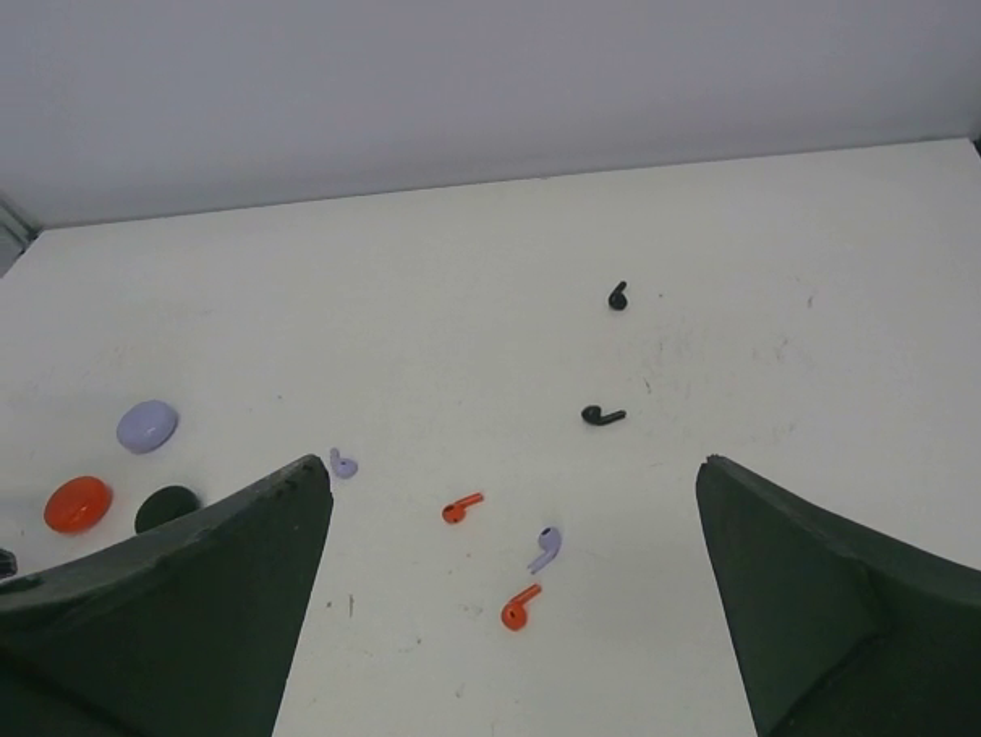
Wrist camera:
<question>Give me the range from the camera to the black earbud located at (591, 413).</question>
<answer>47.3 centimetres.</answer>
<question>If you want to line up with the black earbud located at (591, 413), is it a left or a right move?</question>
<answer>Right.</answer>
